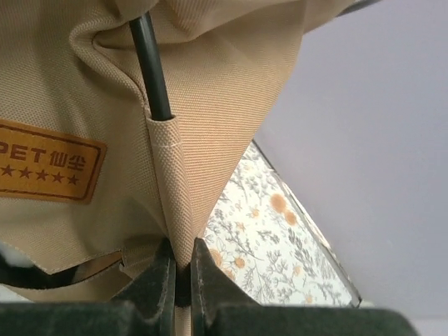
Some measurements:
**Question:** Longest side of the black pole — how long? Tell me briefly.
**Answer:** That's around 0.029 m.

